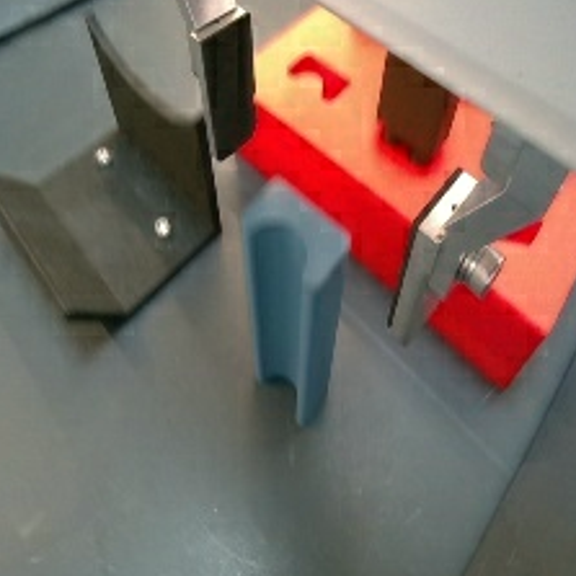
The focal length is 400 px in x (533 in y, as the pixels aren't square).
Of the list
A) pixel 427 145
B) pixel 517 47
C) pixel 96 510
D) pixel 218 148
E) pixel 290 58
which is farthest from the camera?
pixel 290 58

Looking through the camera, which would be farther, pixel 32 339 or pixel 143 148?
pixel 143 148

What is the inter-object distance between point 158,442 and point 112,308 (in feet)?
0.22

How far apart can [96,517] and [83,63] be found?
1.025 feet

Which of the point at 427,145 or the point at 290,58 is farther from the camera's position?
the point at 290,58

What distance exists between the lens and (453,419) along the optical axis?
0.23 m

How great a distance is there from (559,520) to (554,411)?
2.16 inches

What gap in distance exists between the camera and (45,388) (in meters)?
0.23

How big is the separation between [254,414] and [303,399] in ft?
0.13

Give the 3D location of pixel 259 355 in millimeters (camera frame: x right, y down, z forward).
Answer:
(-15, 27, 213)

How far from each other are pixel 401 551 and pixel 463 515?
1.42 inches

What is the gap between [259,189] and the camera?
0.30m

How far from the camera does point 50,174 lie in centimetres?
29.8

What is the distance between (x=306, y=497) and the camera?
0.21 m

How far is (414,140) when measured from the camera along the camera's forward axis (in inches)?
9.12

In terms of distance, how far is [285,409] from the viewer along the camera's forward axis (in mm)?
227

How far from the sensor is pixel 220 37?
5.40 inches

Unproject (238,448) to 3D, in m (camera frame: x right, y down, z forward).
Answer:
(-0.026, 0.065, 0.217)

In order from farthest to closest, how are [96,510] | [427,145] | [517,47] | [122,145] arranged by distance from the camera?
[122,145], [427,145], [96,510], [517,47]

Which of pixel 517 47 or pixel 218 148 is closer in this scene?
pixel 517 47

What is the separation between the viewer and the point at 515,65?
0.07m

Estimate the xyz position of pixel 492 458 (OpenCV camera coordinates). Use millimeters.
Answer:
(110, 69, 215)
